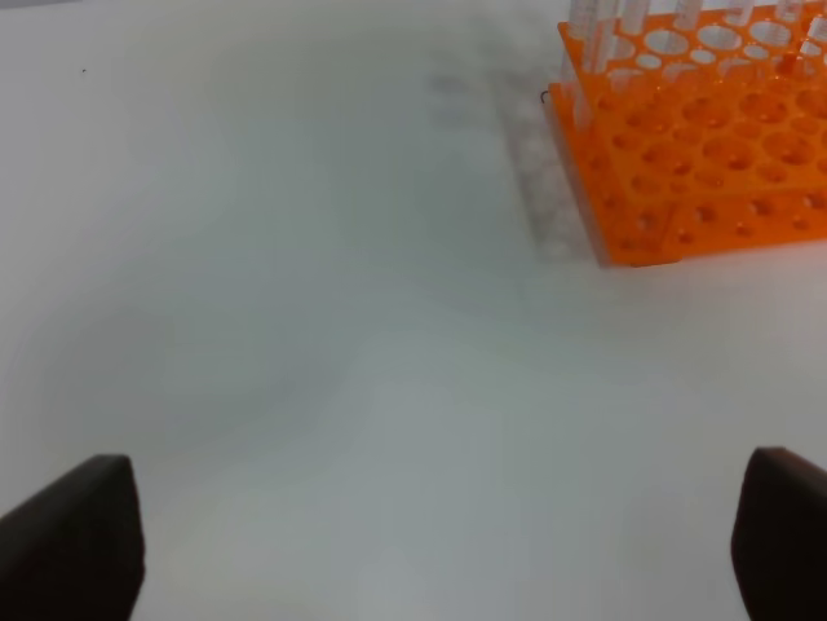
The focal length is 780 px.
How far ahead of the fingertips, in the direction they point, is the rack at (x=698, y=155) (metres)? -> ~0.335 metres
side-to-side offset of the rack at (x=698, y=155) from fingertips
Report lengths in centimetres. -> 15.2 centimetres to the right
